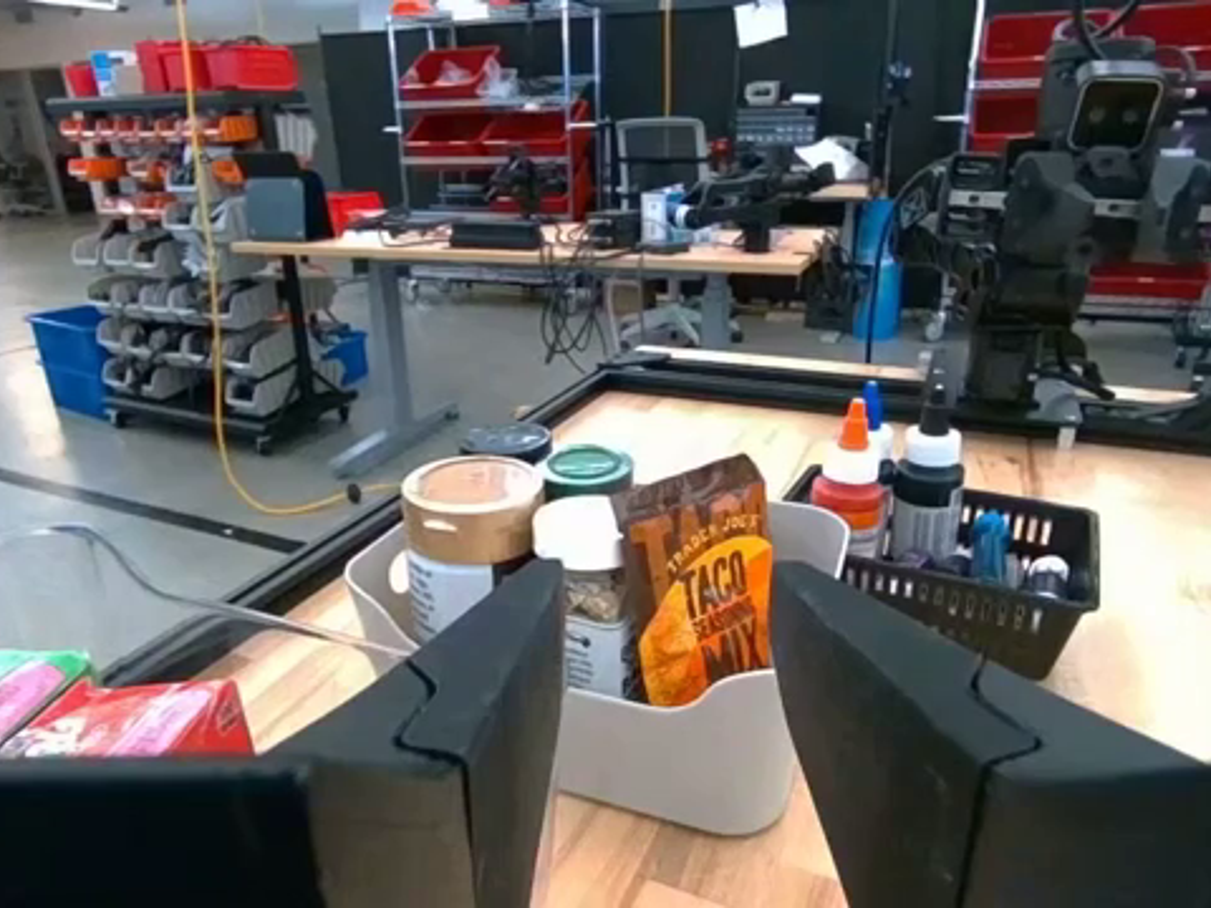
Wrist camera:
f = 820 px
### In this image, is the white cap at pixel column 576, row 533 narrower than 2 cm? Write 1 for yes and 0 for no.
0

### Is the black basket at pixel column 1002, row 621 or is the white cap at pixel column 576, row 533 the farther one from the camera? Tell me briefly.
It's the black basket.

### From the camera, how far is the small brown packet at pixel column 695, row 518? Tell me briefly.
The small brown packet at pixel column 695, row 518 sits about 31.0 cm away.

